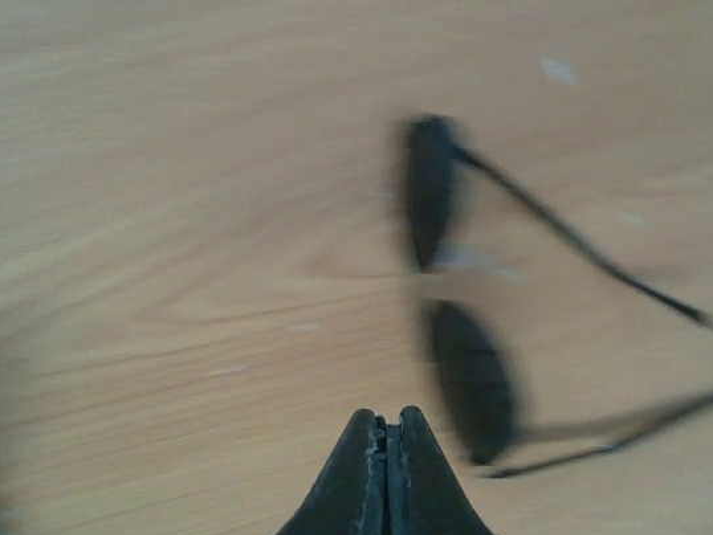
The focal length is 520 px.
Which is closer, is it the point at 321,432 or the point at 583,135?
the point at 321,432

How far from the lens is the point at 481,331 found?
0.619ft

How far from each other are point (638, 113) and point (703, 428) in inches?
5.73

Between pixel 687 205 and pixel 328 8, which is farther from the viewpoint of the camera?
pixel 328 8

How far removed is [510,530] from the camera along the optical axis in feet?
0.661

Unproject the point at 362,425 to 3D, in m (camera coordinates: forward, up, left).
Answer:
(0.084, -0.025, -0.001)

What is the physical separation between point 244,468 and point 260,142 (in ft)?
0.471

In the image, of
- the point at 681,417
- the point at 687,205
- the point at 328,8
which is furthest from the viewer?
the point at 328,8

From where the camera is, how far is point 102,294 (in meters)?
0.230

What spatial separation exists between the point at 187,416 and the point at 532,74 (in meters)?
0.223

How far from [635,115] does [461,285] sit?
0.399ft

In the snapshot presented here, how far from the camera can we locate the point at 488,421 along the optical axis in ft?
0.612

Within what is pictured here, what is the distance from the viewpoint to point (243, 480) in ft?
0.690

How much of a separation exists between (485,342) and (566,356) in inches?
2.05

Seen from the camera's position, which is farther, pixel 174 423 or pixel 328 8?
pixel 328 8

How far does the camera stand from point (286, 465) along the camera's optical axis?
21.1 cm

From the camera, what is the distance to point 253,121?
248 millimetres

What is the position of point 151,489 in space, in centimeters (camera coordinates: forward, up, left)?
(21.1, -8.8, 8.1)

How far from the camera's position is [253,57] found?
257mm

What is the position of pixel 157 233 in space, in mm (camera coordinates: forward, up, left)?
(236, 15, 89)

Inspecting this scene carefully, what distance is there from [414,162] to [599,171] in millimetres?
90

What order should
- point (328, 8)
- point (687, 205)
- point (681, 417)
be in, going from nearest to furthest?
point (681, 417), point (687, 205), point (328, 8)

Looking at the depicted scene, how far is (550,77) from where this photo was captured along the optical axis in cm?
24.8
